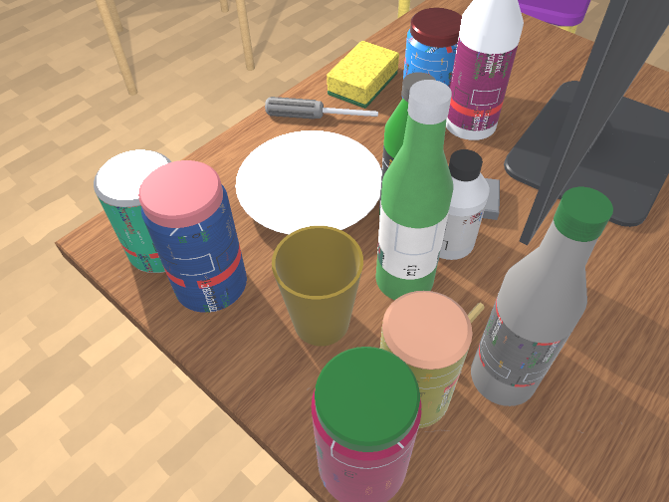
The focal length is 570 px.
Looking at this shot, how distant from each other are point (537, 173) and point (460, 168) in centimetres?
19.0

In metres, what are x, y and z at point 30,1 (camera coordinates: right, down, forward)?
(-1.140, -0.935, 2.168)

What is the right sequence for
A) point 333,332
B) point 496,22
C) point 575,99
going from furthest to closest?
point 496,22 > point 333,332 > point 575,99

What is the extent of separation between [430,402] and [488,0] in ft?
1.372

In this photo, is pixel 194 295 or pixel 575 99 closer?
pixel 575 99

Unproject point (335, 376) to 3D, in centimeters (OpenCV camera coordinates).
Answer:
(0.1, 8.1, 37.2)

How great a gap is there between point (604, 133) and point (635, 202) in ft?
0.383

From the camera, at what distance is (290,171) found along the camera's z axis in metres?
0.684

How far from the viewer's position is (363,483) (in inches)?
15.61

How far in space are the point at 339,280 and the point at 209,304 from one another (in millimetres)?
128

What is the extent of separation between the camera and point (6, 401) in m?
1.189

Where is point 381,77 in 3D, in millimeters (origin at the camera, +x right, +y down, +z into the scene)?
(63, -232, 762)

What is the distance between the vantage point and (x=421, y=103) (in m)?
0.402

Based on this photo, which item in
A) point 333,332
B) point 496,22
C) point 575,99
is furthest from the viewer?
point 496,22

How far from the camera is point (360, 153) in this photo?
0.680 m

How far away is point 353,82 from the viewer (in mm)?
742

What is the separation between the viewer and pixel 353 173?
67.5 cm

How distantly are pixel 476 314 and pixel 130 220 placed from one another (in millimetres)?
339

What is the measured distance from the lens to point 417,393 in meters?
0.363

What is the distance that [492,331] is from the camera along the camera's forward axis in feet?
1.472

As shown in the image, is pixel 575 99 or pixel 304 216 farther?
pixel 304 216

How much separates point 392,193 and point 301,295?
4.40 inches

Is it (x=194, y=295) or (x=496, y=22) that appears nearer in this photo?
(x=194, y=295)
